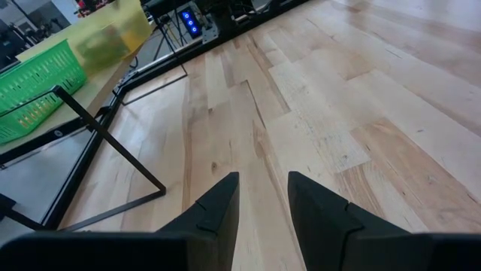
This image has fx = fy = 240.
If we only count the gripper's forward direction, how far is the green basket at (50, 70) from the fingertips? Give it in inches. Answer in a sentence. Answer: Measured along the approach axis, the fingertips are short of the green basket by 7.3 in.
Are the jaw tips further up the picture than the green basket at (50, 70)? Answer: No.
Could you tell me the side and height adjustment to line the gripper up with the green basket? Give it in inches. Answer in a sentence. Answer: To face the green basket head-on, the hand should translate 9.0 in to the left and 1.3 in up.
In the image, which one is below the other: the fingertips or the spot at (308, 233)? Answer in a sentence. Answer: In the image, the spot at (308, 233) is below the fingertips.
